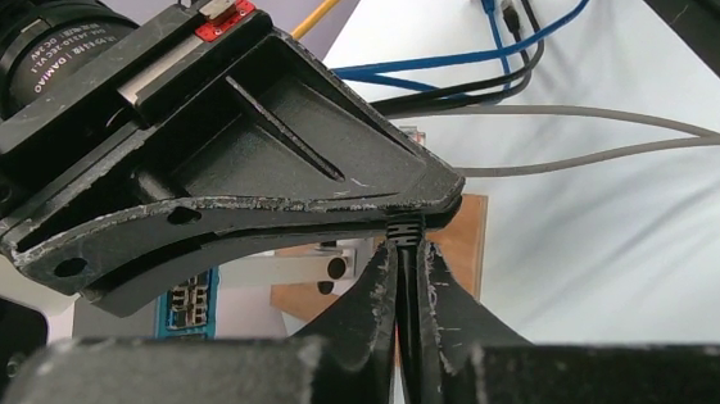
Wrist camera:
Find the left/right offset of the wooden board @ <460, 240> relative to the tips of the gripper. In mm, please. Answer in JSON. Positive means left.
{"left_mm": -52}
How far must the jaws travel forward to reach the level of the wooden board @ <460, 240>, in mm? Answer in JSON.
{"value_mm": 234}
